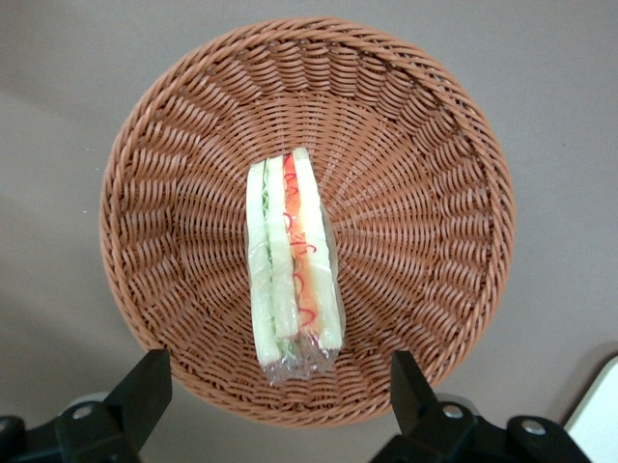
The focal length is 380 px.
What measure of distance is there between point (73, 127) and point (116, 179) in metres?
0.094

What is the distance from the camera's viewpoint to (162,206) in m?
0.298

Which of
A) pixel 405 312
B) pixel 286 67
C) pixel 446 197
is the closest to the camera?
pixel 286 67

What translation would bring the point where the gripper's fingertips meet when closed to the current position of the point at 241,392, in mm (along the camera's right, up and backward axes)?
(-43, -70, -130)

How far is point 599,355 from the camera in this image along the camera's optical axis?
329 millimetres

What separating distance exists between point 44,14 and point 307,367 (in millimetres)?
335

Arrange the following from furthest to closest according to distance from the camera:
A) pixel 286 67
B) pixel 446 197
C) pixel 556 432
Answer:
pixel 446 197 > pixel 286 67 > pixel 556 432

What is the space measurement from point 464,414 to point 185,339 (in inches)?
9.61

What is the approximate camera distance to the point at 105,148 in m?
0.311

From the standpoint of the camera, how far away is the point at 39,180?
1.036 ft

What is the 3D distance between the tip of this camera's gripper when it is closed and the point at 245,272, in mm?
153

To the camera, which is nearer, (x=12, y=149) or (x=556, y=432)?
(x=556, y=432)

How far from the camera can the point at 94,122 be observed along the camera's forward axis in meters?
0.308

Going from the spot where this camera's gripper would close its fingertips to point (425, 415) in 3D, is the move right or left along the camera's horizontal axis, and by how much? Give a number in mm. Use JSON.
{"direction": "right", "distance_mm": 44}

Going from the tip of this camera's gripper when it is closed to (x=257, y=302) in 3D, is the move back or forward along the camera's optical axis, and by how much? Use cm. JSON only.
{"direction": "forward", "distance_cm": 4.8}

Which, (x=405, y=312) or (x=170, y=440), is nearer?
(x=405, y=312)

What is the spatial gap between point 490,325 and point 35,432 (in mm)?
324

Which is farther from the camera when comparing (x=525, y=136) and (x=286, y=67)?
(x=525, y=136)

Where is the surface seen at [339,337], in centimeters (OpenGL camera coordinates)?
(1.5, -5.5, -20.4)

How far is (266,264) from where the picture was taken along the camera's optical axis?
0.726 ft

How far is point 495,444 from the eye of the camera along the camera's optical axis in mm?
98

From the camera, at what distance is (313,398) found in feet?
0.970

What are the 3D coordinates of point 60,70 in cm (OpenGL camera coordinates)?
(-20.4, 13.4, -30.2)

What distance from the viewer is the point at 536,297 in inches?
12.69

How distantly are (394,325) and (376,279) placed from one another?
44 mm

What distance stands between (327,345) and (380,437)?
0.662ft

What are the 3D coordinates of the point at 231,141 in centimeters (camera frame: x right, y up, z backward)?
(-6.3, 7.5, -29.5)
